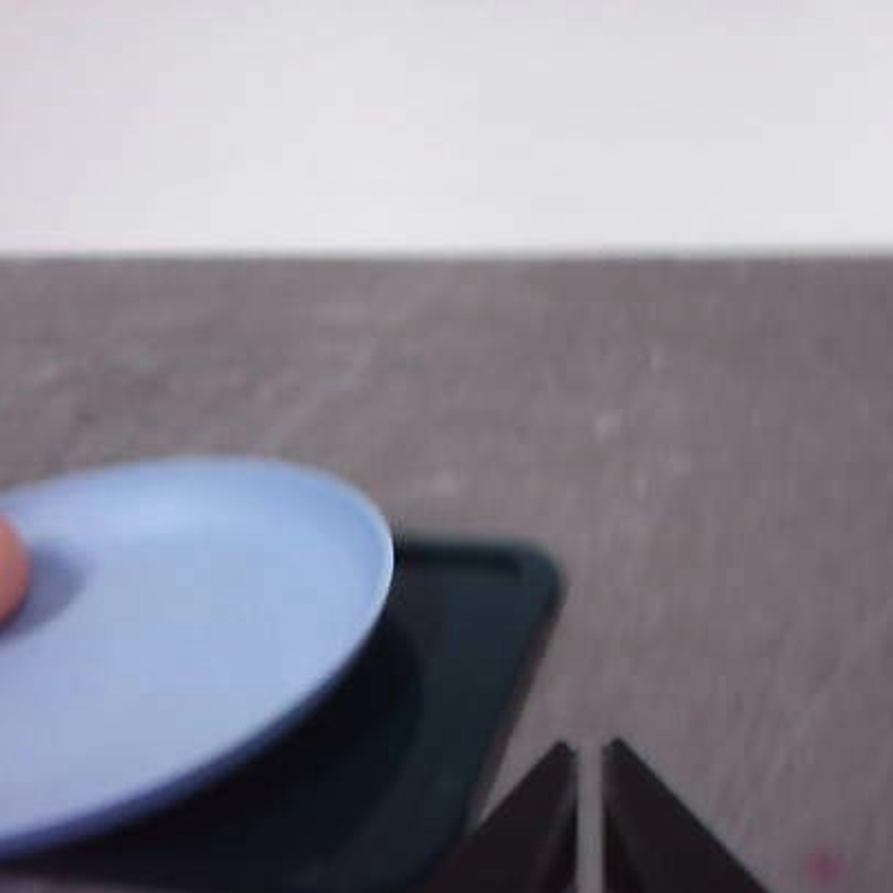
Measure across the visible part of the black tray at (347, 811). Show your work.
Physical size: about 15.3 cm
Edges: (194, 892), (558, 577)
Size in pixels = sqrt((558 - 194)^2 + (892 - 577)^2) = 481 px
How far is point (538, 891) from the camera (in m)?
0.085
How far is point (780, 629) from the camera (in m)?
0.336
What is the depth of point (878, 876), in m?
0.253
